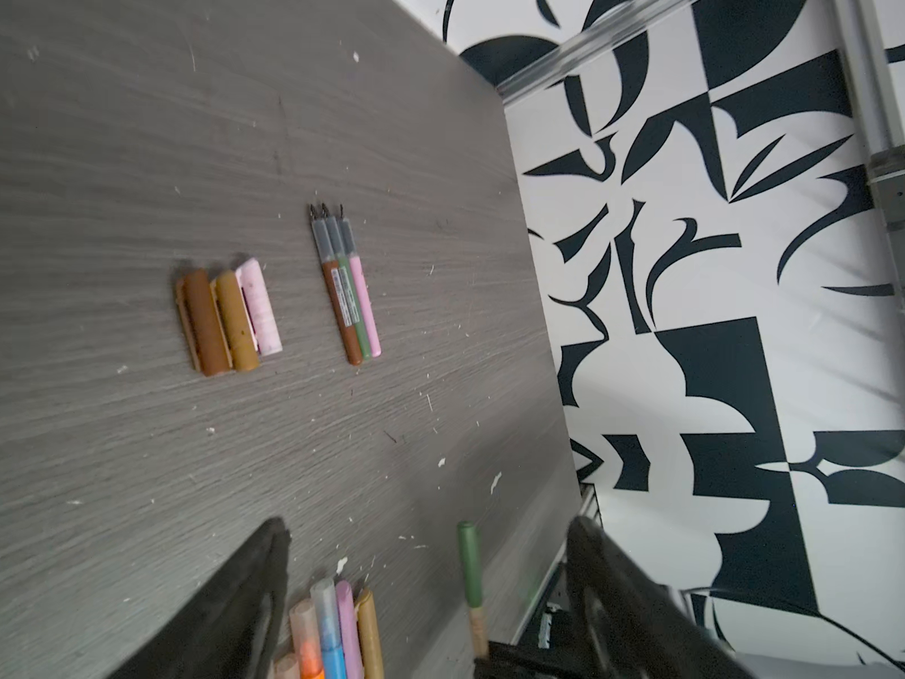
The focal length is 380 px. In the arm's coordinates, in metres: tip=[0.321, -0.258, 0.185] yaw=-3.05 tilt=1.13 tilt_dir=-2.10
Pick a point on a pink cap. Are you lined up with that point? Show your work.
Pink cap: at (348, 616)
Going straight down, the gripper lands at: (159, 512)
Offset right in the picture ≈ 0.122 m
Offset up in the picture ≈ -0.065 m
Picture right, in the arm's axes = (cos(yaw), sin(yaw)) = (cos(-3.05), sin(-3.05)) = (-0.996, -0.091)
Picture up, in the arm's axes = (-sin(yaw), cos(yaw)) = (0.091, -0.996)
Move = offset right × picture right + offset up × picture up = 0.122 × (-0.996, -0.091) + (-0.065) × (0.091, -0.996) = (-0.127, 0.054) m
Target = tip + move = (0.321, -0.258) + (-0.127, 0.054) = (0.194, -0.204) m
Length of the move = √((-0.127)² + 0.054²) = 0.138 m
Lined up (within 0.02 m)? 0.138 ≥ 0.02, so no
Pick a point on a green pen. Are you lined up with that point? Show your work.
Green pen: at (332, 222)
Going straight down, the gripper lands at: (159, 512)
Offset right in the picture ≈ 0.076 m
Offset up in the picture ≈ 0.195 m
Picture right, in the arm's axes = (cos(yaw), sin(yaw)) = (cos(-3.05), sin(-3.05)) = (-0.996, -0.091)
Picture up, in the arm's axes = (-sin(yaw), cos(yaw)) = (0.091, -0.996)
Move = offset right × picture right + offset up × picture up = 0.076 × (-0.996, -0.091) + 0.195 × (0.091, -0.996) = (-0.058, -0.201) m
Target = tip + move = (0.321, -0.258) + (-0.058, -0.201) = (0.263, -0.459) m
Length of the move = √((-0.058)² + (-0.201)²) = 0.209 m
Lined up (within 0.02 m)? 0.209 ≥ 0.02, so no
